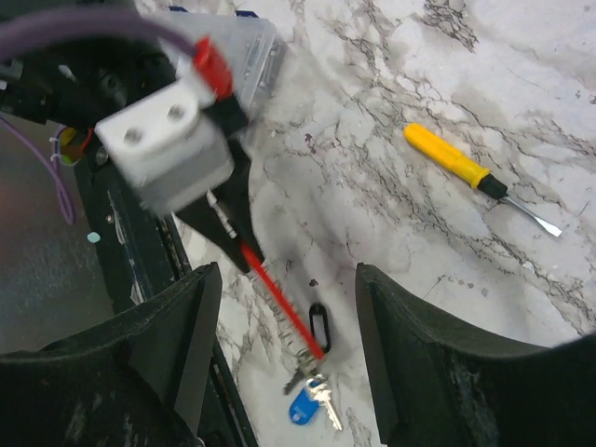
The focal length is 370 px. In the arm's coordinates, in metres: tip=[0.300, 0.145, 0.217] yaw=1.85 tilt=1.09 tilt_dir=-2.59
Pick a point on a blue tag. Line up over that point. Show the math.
Blue tag: pixel (303, 409)
Spot straight below the gripper: (400, 278)
Offset right in the image ≈ -0.095 m
Offset up in the image ≈ -0.121 m
Image right, in the arm's axes = (cos(yaw), sin(yaw)) = (cos(1.85), sin(1.85)) = (-0.276, 0.961)
Image up, in the arm's axes = (-sin(yaw), cos(yaw)) = (-0.961, -0.276)
Move = offset right · image right + offset up · image up = -0.095 · (-0.276, 0.961) + (-0.121) · (-0.961, -0.276) = (0.143, -0.058) m
Goal = tip + move = (0.300, 0.145) + (0.143, -0.058) = (0.443, 0.087) m
Distance to move = √(0.143² + (-0.058)²) = 0.154 m
Lined up before the move (within 0.02 m)? 0.154 ≥ 0.02, so no
